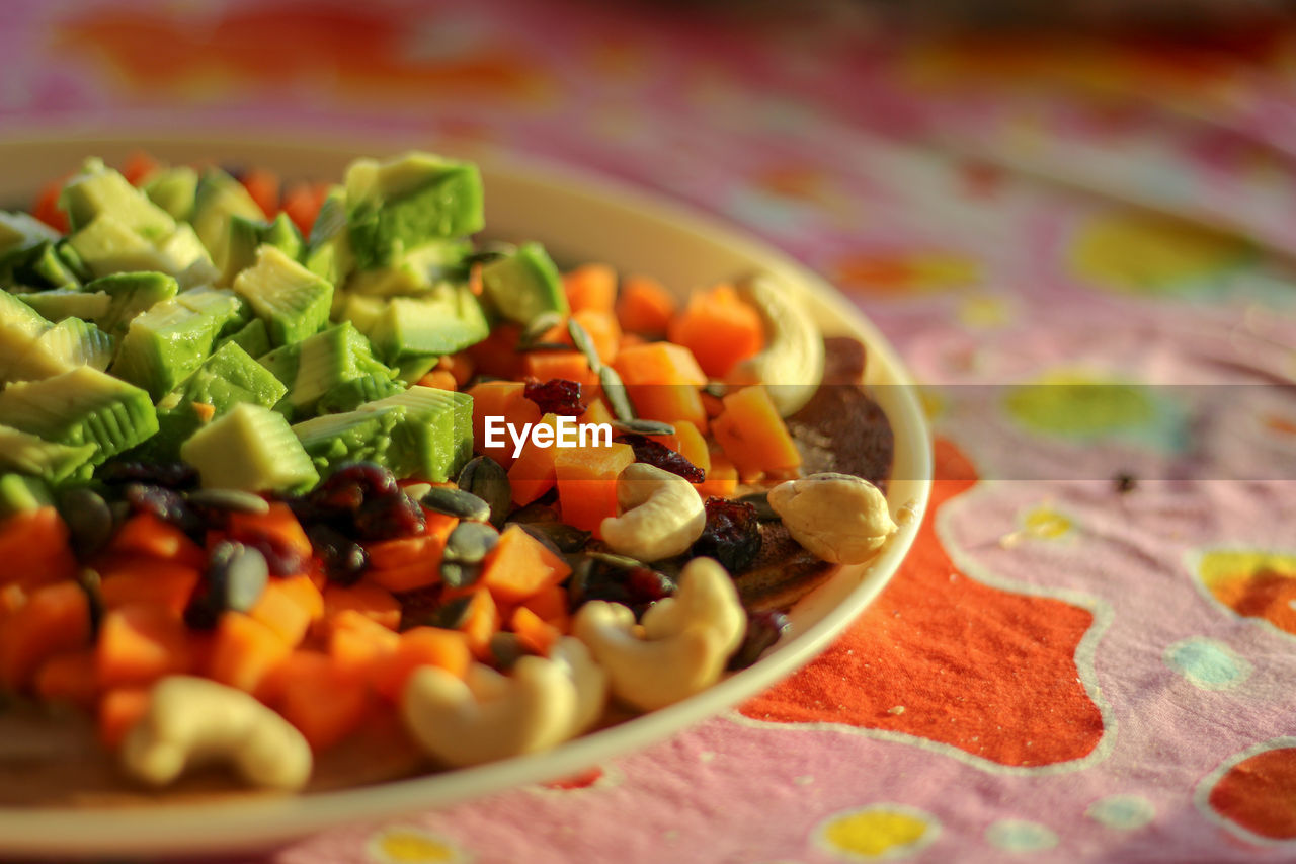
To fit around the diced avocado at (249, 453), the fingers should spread 13 mm.
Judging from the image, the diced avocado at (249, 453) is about 20 mm long.
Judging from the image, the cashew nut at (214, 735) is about 24 mm long.
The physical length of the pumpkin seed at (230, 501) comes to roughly 12 mm.
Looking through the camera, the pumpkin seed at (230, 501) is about 262 mm away.
